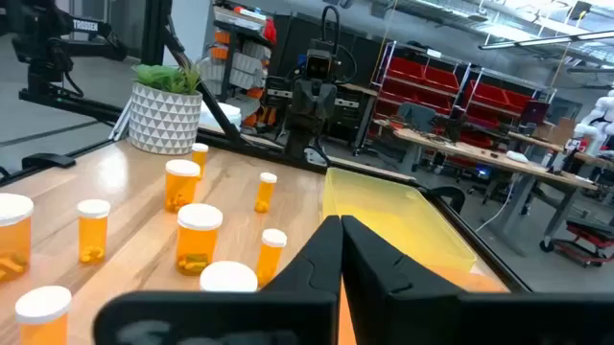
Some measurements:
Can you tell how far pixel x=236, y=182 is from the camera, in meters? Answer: Roughly 0.587 m from the viewpoint.
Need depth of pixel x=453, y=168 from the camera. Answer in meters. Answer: 4.665 m.
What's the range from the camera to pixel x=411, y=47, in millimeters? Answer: About 4276 mm.
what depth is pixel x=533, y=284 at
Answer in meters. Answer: 2.290 m.
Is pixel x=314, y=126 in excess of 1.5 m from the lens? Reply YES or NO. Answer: NO
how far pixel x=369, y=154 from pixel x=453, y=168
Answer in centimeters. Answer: Roughly 146.6 cm.
